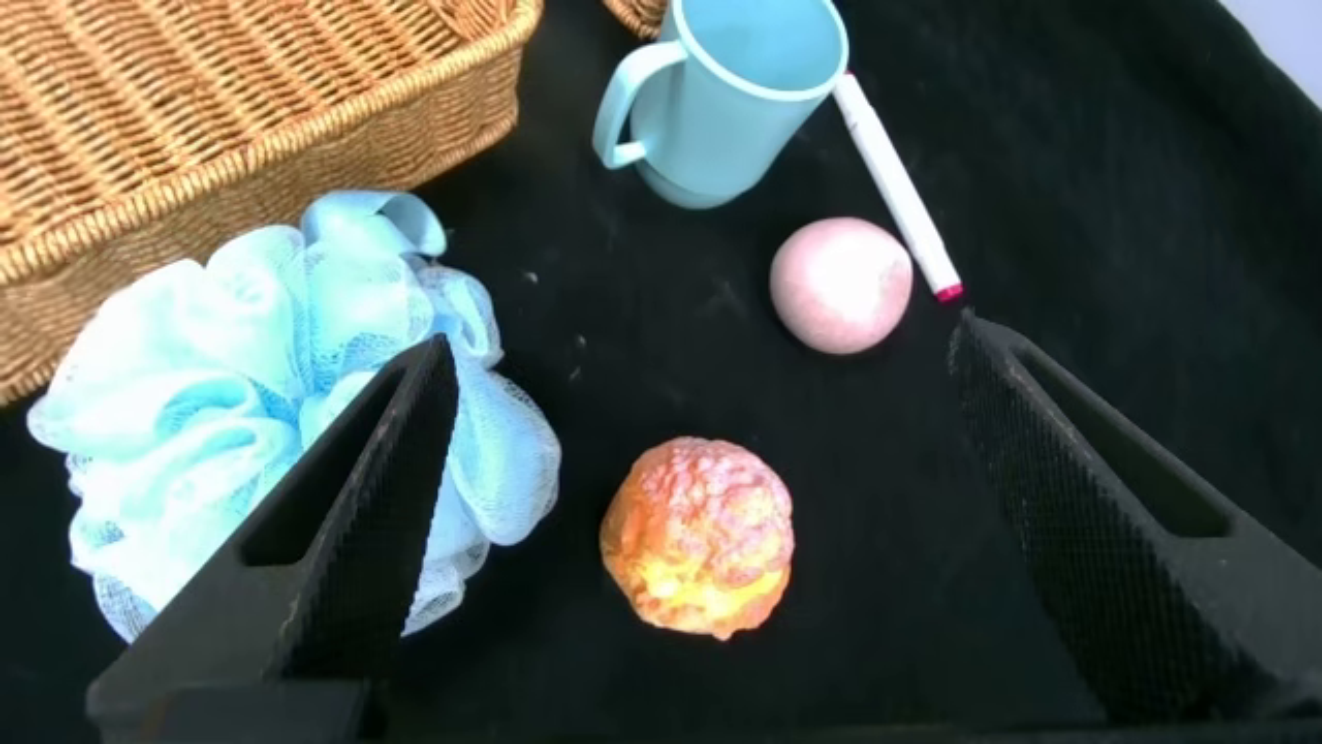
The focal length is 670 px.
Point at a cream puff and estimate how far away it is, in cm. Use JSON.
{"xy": [697, 532], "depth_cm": 23.6}
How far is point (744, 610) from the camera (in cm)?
25.0
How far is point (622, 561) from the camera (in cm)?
25.5
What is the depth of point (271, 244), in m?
0.18
